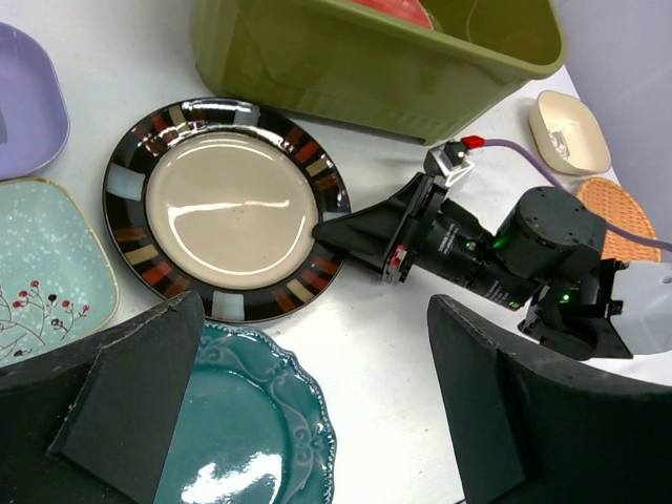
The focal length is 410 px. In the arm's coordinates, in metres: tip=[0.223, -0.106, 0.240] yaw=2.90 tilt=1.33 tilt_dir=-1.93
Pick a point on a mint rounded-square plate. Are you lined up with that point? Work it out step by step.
Mint rounded-square plate: pixel (59, 291)
Where the gripper would land if it went straight down: (207, 377)
Offset right in the image: about -0.116 m
Offset up in the image: about 0.055 m
Image right, in the arm's axes = (cos(yaw), sin(yaw)) = (cos(2.90), sin(2.90)) = (-0.971, 0.239)
Image up, in the arm's axes = (-sin(yaw), cos(yaw)) = (-0.239, -0.971)
Move = offset right * image right + offset up * image up = -0.116 * (-0.971, 0.239) + 0.055 * (-0.239, -0.971) = (0.099, -0.081) m
Target = tip + move = (0.223, -0.106) + (0.099, -0.081) = (0.322, -0.187) m
Length of the move = sqrt(0.099^2 + (-0.081)^2) = 0.128 m
Lined up (within 0.02 m)? 0.128 >= 0.02, so no
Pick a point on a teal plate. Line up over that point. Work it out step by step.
Teal plate: pixel (255, 438)
Where the gripper would land if it went straight down: (207, 377)
Offset right in the image: about 0.044 m
Offset up in the image: about -0.045 m
Image right, in the arm's axes = (cos(yaw), sin(yaw)) = (cos(2.90), sin(2.90)) = (-0.971, 0.239)
Image up, in the arm's axes = (-sin(yaw), cos(yaw)) = (-0.239, -0.971)
Move = offset right * image right + offset up * image up = 0.044 * (-0.971, 0.239) + (-0.045) * (-0.239, -0.971) = (-0.032, 0.054) m
Target = tip + move = (0.223, -0.106) + (-0.032, 0.054) = (0.191, -0.052) m
Length of the move = sqrt((-0.032)^2 + 0.054^2) = 0.063 m
Lined up already (within 0.02 m)? 0.063 >= 0.02, so no
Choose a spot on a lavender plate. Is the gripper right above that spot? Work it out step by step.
Lavender plate: pixel (34, 114)
Where the gripper would land if it went straight down: (207, 377)
Offset right in the image: about -0.169 m
Offset up in the image: about 0.201 m
Image right, in the arm's axes = (cos(yaw), sin(yaw)) = (cos(2.90), sin(2.90)) = (-0.971, 0.239)
Image up, in the arm's axes = (-sin(yaw), cos(yaw)) = (-0.239, -0.971)
Move = offset right * image right + offset up * image up = -0.169 * (-0.971, 0.239) + 0.201 * (-0.239, -0.971) = (0.116, -0.236) m
Target = tip + move = (0.223, -0.106) + (0.116, -0.236) = (0.339, -0.342) m
Length of the move = sqrt(0.116^2 + (-0.236)^2) = 0.263 m
Lined up (within 0.02 m)? 0.263 >= 0.02, so no
